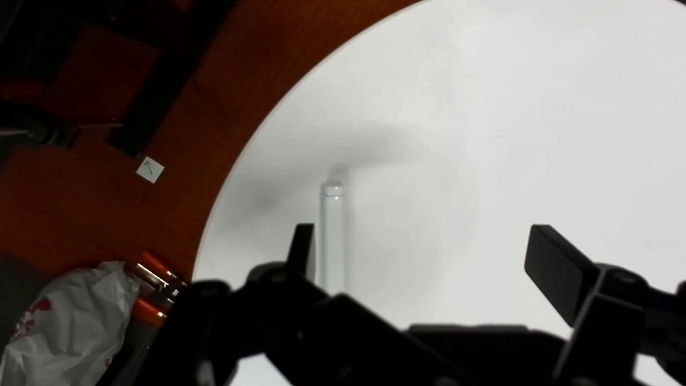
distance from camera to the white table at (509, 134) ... 318mm
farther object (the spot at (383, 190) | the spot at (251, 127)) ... the spot at (251, 127)
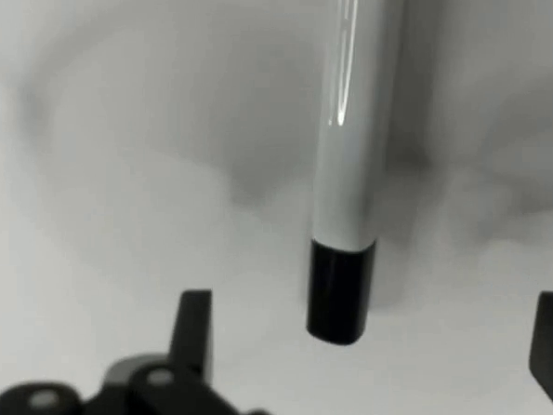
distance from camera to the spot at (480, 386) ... 228mm
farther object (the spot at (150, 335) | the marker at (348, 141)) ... the spot at (150, 335)
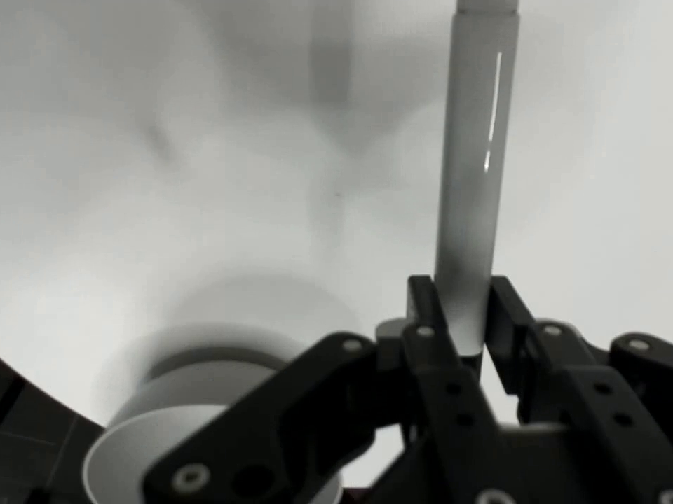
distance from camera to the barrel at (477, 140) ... 141mm
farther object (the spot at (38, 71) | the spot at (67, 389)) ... the spot at (67, 389)
